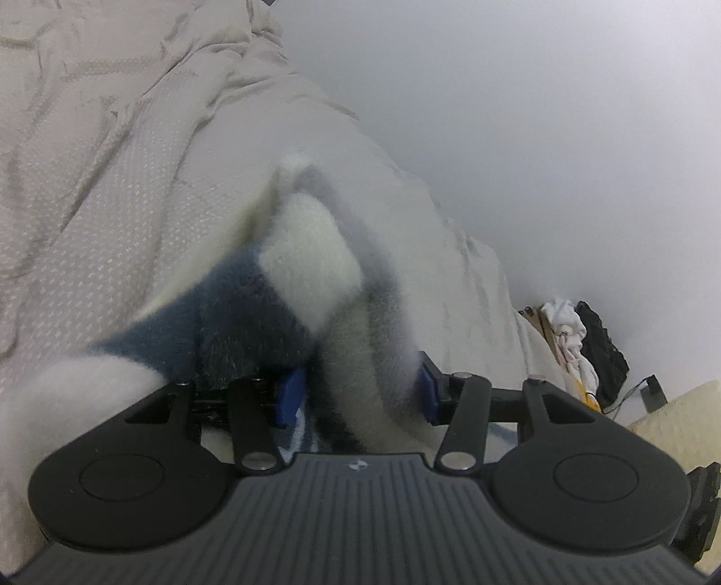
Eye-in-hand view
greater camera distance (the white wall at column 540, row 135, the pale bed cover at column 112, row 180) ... white wall
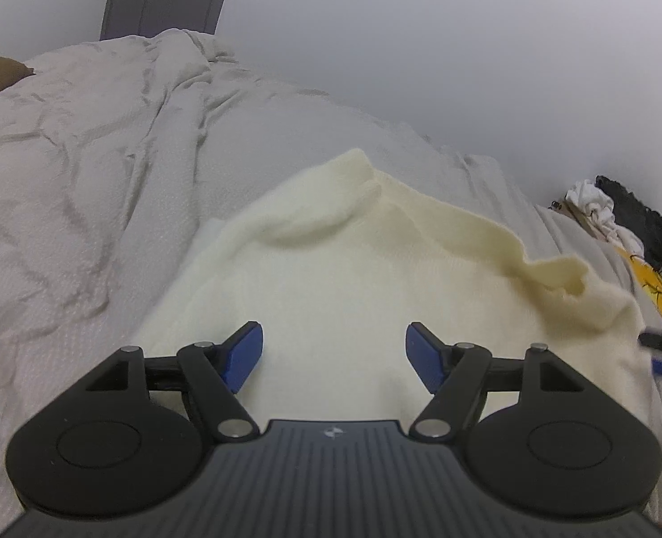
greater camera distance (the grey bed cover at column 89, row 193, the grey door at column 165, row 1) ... grey door
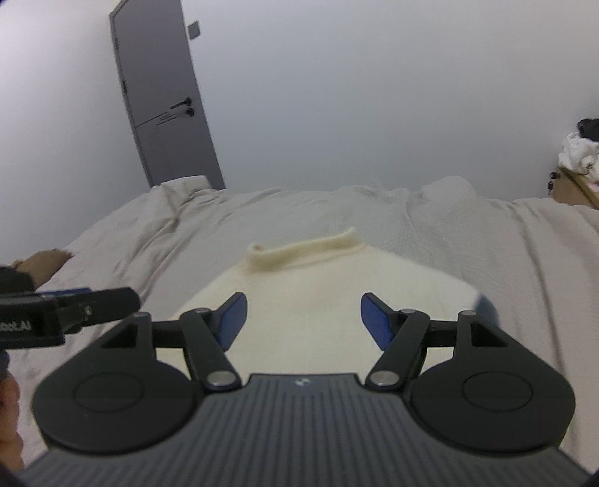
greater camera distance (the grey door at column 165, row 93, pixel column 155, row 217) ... grey door at column 165, row 93
